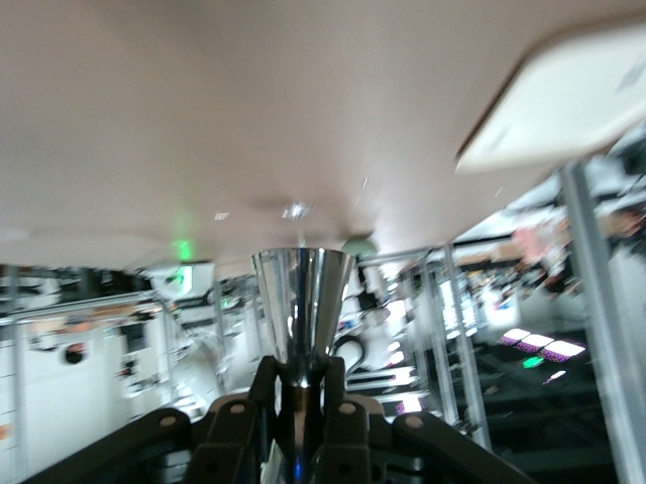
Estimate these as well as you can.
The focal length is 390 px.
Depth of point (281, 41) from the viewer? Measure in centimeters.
Approx. 27.2 cm.
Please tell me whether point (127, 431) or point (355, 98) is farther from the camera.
Point (355, 98).
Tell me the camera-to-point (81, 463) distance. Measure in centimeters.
Approx. 9.3 cm.
